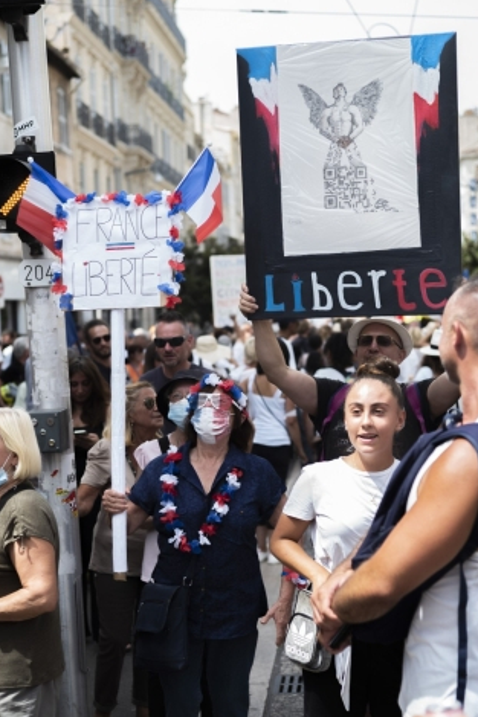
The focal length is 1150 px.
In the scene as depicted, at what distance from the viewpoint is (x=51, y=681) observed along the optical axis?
167 inches

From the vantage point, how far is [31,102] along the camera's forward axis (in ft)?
17.2

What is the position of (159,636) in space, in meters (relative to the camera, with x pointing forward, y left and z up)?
(4.74, 0.33, -1.16)

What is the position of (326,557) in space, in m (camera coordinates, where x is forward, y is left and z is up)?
(4.20, -0.32, -0.73)

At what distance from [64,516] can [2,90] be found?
92.0 ft

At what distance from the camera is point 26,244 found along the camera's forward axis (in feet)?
17.4

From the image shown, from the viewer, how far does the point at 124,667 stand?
23.8 feet

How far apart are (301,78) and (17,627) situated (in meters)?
2.66

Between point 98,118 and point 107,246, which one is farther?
point 98,118

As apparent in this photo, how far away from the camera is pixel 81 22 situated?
4104 cm

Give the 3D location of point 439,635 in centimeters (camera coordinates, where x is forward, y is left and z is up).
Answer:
(286, -50, -69)

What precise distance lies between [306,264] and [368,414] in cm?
118

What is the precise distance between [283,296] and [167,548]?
1.22 m

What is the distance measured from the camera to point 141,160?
51.6 m

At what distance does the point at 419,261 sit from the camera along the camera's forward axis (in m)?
5.11

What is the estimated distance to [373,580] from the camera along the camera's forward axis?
2.81 metres

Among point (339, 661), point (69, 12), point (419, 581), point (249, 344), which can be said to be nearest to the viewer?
point (419, 581)

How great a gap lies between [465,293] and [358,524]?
4.64ft

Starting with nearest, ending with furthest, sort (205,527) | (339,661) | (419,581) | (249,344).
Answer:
(419,581)
(339,661)
(205,527)
(249,344)

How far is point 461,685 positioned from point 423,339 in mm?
12288

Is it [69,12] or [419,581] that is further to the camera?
[69,12]

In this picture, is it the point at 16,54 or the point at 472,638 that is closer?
the point at 472,638

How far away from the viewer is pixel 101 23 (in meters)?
44.8
